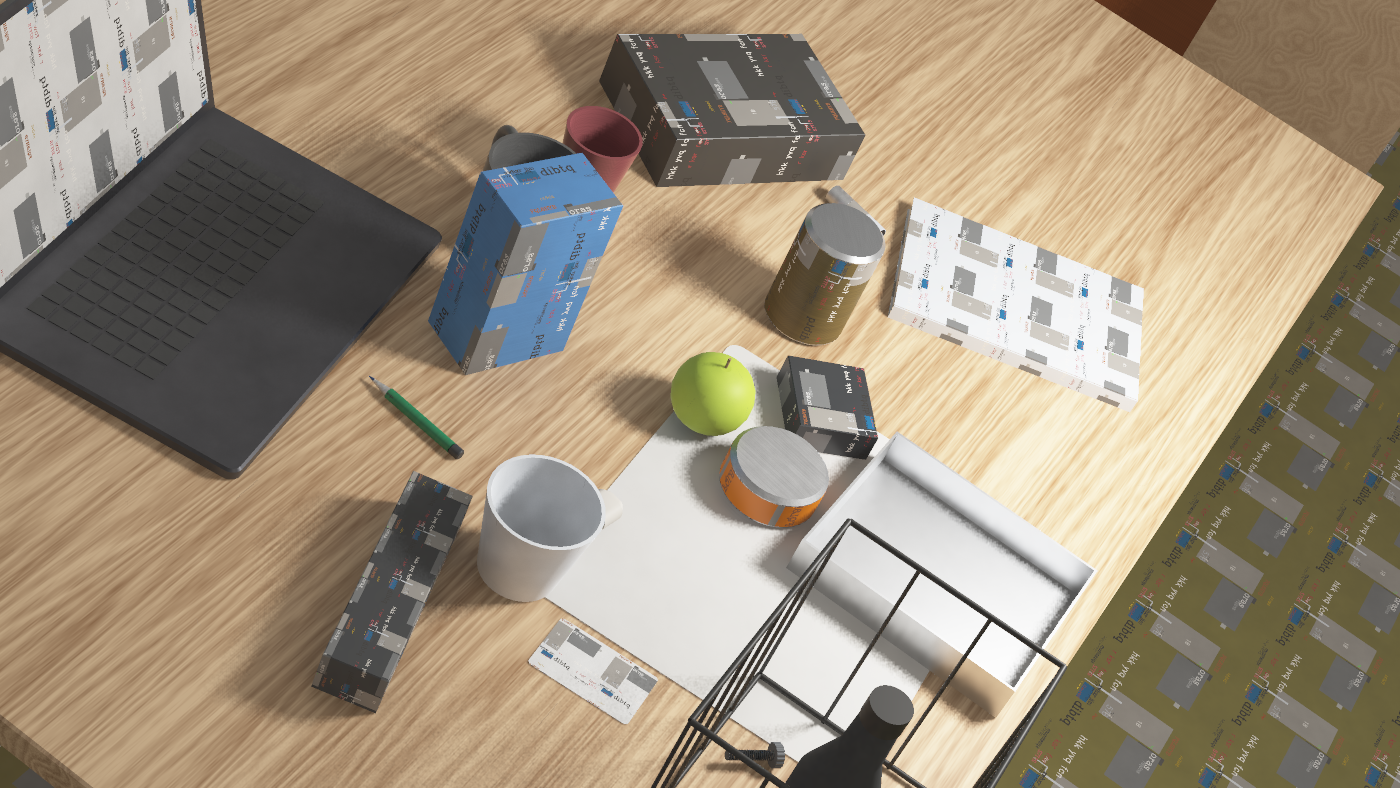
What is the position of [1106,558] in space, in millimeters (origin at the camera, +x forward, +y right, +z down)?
(1908, 347, 140)

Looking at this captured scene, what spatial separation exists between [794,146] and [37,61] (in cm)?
72.1

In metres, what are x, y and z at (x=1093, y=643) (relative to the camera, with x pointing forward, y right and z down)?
(2.964, 0.522, 0.331)

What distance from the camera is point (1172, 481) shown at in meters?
2.007

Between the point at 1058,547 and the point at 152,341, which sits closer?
the point at 152,341

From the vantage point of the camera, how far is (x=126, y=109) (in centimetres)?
177.9

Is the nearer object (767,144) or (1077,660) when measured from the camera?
(767,144)

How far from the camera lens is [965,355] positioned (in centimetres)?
203.2

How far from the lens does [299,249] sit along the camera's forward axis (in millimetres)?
1822

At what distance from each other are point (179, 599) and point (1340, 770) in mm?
1879

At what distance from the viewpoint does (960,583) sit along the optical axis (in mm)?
1823

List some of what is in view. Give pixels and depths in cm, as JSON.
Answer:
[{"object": "tray", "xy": [959, 555], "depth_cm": 184.5}, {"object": "box", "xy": [523, 261], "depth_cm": 172.7}]

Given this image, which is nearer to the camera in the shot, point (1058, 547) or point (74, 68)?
point (74, 68)

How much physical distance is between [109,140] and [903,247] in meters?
0.743

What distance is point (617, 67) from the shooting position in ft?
6.871

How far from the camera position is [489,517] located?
5.295 feet

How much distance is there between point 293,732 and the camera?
1.519 meters

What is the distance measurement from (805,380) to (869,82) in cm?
50.3
